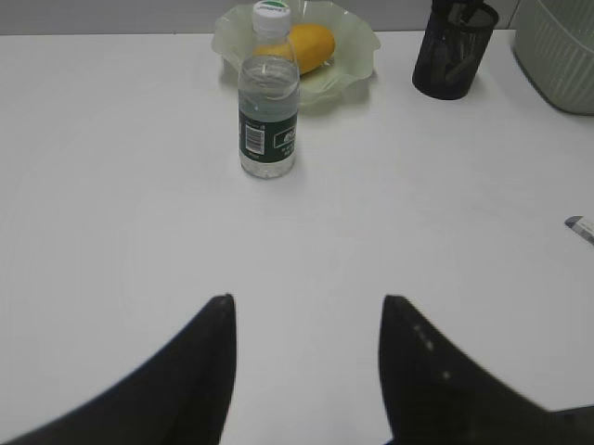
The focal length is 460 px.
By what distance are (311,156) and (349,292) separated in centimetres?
17.3

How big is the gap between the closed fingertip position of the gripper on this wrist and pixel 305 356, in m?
0.236

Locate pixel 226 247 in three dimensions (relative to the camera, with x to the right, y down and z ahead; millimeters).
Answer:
(-63, 36, 406)

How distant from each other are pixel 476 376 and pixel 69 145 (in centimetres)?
49.5

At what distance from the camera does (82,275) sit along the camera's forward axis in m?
0.378

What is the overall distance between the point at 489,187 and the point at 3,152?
503 mm

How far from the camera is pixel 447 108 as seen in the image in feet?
1.898

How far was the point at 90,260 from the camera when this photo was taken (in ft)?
1.275

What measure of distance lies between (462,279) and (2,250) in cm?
39.5

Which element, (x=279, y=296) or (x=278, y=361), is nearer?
(x=278, y=361)

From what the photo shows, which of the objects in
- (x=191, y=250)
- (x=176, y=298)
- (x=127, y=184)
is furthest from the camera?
(x=127, y=184)

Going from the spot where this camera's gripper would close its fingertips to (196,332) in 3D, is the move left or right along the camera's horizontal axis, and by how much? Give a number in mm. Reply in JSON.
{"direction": "left", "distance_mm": 24}

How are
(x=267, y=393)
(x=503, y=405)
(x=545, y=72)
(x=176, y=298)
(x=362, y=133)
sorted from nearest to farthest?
(x=503, y=405) → (x=267, y=393) → (x=176, y=298) → (x=362, y=133) → (x=545, y=72)

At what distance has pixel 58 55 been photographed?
598 mm

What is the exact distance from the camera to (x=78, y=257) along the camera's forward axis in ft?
1.280

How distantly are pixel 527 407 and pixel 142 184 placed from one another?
428 millimetres

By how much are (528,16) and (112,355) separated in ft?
2.123

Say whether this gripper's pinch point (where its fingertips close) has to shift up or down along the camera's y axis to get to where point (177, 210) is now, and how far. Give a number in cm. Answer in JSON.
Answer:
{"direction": "up", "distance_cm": 3.2}

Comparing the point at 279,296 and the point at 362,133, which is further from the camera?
the point at 362,133

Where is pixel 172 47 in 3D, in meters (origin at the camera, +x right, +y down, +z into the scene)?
(-0.172, -0.220, 0.632)

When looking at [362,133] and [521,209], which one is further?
[362,133]

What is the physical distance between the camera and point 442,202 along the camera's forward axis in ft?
1.518

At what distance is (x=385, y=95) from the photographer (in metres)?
0.590

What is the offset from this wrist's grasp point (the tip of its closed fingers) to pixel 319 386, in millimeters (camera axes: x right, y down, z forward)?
(13, 93, 210)

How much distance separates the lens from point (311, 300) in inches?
14.79

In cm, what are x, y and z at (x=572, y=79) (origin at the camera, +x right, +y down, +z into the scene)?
(33.0, -15.4, 55.3)

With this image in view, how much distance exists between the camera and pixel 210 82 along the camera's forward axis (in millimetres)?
581
